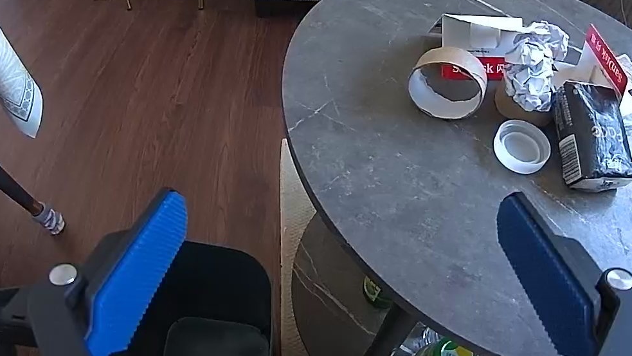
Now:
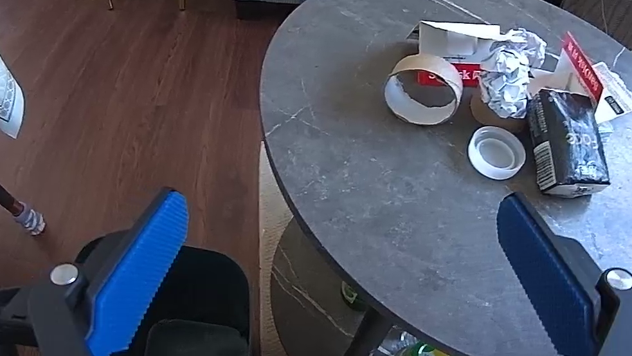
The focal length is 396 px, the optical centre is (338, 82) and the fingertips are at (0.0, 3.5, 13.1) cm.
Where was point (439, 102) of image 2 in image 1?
[463, 96]
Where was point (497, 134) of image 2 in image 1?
[522, 127]
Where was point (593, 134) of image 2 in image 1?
[618, 127]
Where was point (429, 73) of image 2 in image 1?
[453, 66]
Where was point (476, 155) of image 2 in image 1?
[501, 149]
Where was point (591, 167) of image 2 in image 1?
[616, 160]
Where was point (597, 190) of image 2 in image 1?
[623, 184]
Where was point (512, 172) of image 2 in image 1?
[537, 166]
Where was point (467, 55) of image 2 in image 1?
[491, 48]
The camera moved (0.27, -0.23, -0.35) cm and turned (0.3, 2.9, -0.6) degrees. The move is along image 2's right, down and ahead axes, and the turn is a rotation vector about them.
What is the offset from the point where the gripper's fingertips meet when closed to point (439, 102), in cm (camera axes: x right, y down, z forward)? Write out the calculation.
In image 1: (463, 96)
Lens distortion: small
Corrected for the turn = (463, 96) rotated by (-0.3, -2.9, 0.6) degrees = (441, 99)
Parallax in y = 99 − 102 = -3 px, too small to triangulate
Depth by eye ≈ 29.4 cm
Right of the camera ≈ 7.7 cm
Down from the camera ≈ 1.6 cm
From the fingertips = (right, down, depth) − fingertips = (7.7, 1.6, 29.4) − (0.0, 3.5, 13.1) = (7.7, -1.9, 16.3) cm
Would closing now pinch that exact spot? no
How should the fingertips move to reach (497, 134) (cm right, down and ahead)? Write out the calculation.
In image 1: (522, 127)
Lens distortion: too large to triangulate
Depth by eye ≈ 26.0 cm
Right of the camera ≈ 11.1 cm
Down from the camera ≈ 3.6 cm
From the fingertips = (right, down, depth) − fingertips = (11.1, 3.6, 26.0) − (0.0, 3.5, 13.1) = (11.1, 0.1, 12.9) cm
Would closing now pinch that exact spot? no
